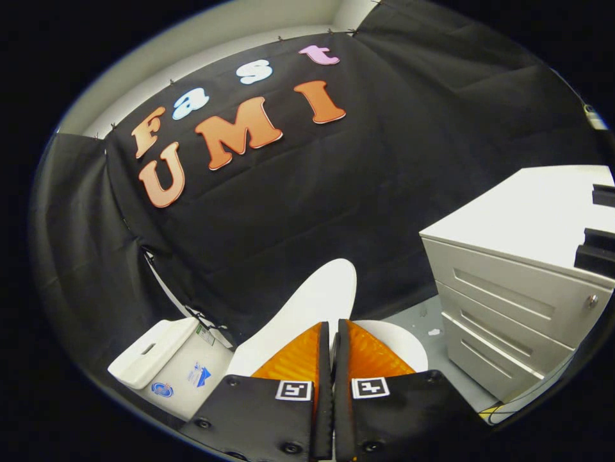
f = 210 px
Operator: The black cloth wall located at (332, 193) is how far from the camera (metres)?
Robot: 0.977
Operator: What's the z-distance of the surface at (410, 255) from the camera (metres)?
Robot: 1.063
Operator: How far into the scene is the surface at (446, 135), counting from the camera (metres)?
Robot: 0.840
